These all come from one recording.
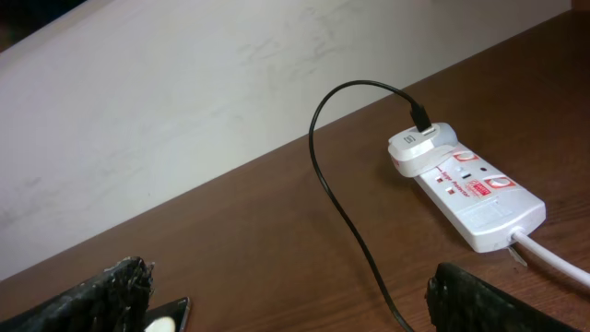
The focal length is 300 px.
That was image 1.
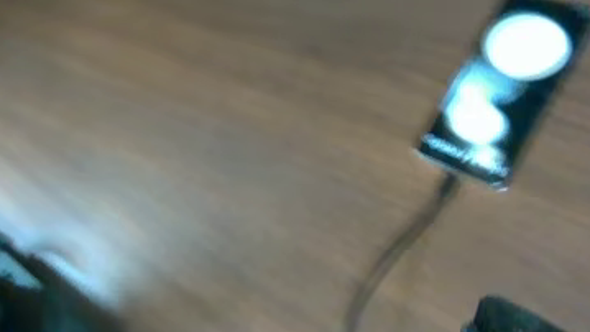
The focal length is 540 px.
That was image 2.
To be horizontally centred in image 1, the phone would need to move right.
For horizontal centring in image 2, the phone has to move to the left.
